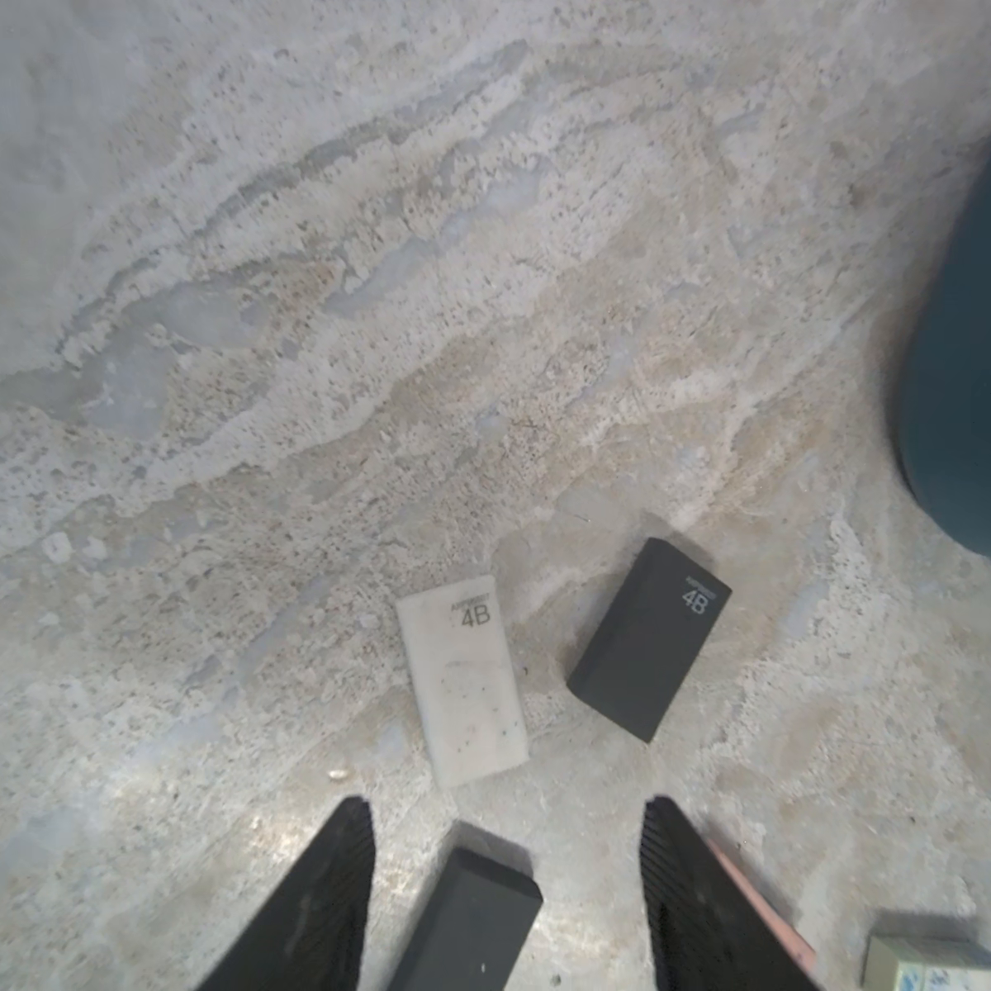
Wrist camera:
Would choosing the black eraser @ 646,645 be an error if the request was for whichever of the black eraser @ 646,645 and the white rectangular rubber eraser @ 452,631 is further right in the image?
no
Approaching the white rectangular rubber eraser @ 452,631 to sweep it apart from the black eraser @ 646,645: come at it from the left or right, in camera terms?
right
